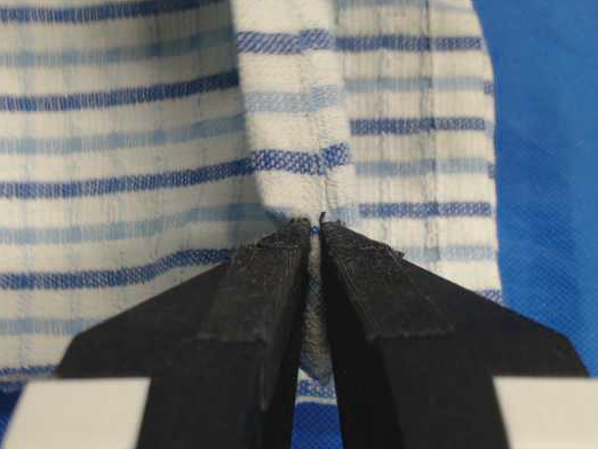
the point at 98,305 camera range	199 mm
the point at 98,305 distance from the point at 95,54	74 mm
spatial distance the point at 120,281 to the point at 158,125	46 mm
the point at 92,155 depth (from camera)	208 mm
